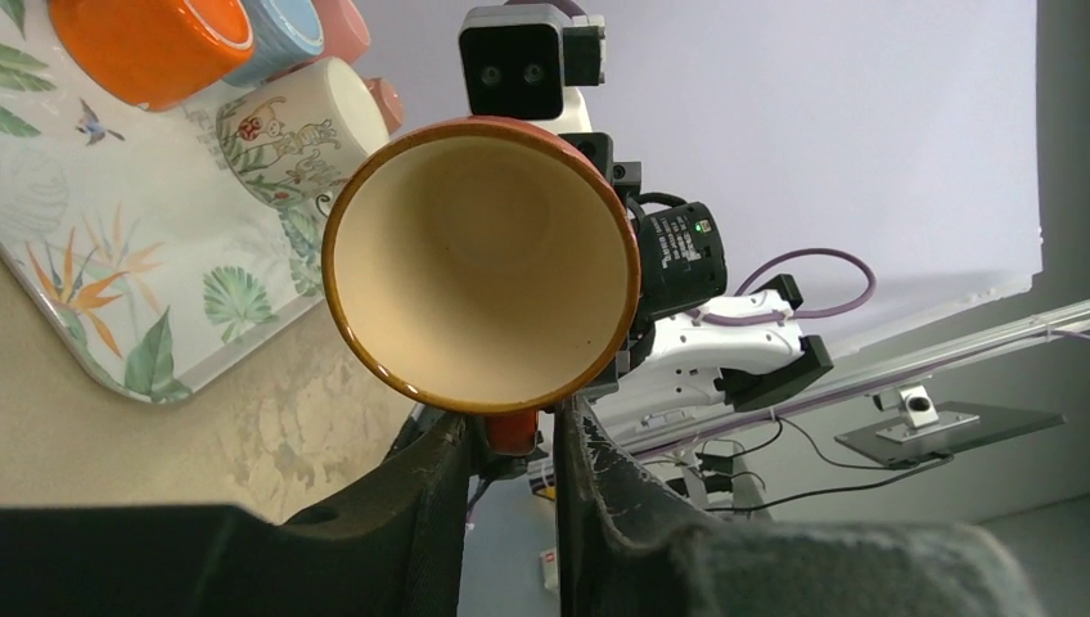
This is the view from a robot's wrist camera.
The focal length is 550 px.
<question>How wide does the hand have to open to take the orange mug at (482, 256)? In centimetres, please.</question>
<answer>6.4 cm</answer>
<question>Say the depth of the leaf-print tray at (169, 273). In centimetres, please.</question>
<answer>37.9 cm</answer>
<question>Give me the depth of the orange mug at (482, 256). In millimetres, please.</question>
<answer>134 mm</answer>
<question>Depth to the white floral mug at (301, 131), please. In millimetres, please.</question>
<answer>457 mm</answer>
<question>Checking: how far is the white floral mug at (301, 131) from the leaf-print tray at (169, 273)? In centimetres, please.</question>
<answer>15.6 cm</answer>
